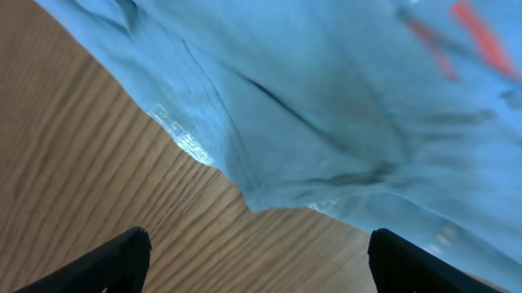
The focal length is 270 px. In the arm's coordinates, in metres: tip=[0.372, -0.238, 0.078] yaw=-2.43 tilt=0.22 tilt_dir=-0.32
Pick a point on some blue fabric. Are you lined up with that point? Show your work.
Blue fabric: pixel (294, 89)
Spot straight below the gripper: (273, 168)
Offset right in the image ≈ 0.012 m
Offset up in the image ≈ 0.052 m
Image right, in the arm's axes = (cos(yaw), sin(yaw)) = (cos(-2.43), sin(-2.43)) = (-0.757, -0.653)
Image up, in the arm's axes = (-sin(yaw), cos(yaw)) = (0.653, -0.757)
Move = offset right × image right + offset up × image up = 0.012 × (-0.757, -0.653) + 0.052 × (0.653, -0.757) = (0.025, -0.047) m
Goal = tip + move = (0.372, -0.238) + (0.025, -0.047) = (0.397, -0.285) m
Distance to move = √(0.025² + (-0.047)²) = 0.053 m
Lined up (within 0.02 m)? 0.053 ≥ 0.02, so no
